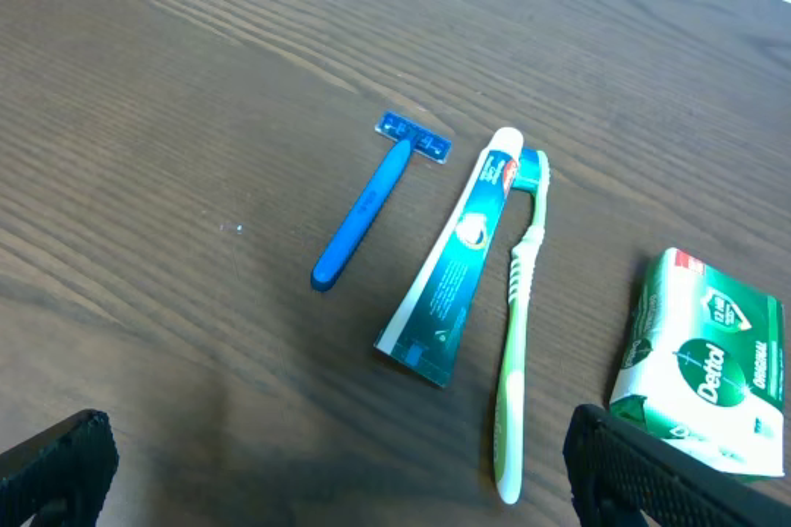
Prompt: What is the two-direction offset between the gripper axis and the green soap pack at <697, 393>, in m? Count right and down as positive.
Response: (0.144, 0.052)

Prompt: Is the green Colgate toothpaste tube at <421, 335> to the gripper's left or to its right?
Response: right

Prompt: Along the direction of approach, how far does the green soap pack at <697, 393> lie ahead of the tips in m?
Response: 0.071

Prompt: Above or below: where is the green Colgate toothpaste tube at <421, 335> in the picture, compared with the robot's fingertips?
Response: above

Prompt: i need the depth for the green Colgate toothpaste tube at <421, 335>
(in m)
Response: 0.198

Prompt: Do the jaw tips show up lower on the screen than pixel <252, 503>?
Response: no

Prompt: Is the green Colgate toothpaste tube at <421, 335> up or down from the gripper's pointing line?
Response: down

